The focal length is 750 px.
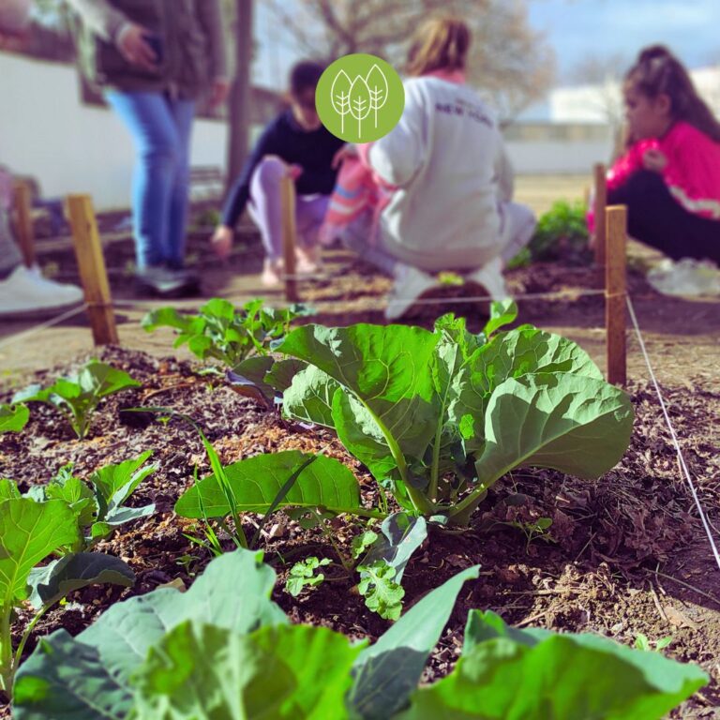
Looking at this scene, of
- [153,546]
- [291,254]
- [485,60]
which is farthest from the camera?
[485,60]

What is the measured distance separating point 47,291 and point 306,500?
11.4ft

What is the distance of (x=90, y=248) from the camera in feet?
8.75

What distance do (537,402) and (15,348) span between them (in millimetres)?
2982

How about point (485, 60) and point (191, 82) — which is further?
point (485, 60)

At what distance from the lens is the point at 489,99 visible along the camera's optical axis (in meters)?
28.2

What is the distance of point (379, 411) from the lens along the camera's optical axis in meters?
1.23

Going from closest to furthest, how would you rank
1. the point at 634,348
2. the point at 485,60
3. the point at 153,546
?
the point at 153,546 → the point at 634,348 → the point at 485,60

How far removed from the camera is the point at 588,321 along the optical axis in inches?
132

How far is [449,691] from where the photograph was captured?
0.70 m

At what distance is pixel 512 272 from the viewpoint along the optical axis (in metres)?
4.88

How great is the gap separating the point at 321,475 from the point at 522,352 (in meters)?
0.41

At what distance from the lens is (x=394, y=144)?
293cm

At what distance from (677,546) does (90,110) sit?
14.0m

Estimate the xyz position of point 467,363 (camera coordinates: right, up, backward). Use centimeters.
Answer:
(19, -1, -130)

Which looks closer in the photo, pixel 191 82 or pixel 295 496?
pixel 295 496

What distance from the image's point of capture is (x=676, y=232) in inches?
159

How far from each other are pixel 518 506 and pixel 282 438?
23.3 inches

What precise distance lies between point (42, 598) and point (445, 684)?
0.76 m

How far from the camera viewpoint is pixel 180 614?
91 centimetres

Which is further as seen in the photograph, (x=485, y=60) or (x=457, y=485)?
(x=485, y=60)

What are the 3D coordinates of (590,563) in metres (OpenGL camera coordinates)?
(0.41, -0.36, -1.33)

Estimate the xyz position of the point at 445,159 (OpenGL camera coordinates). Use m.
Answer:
(0.35, 0.82, -3.07)
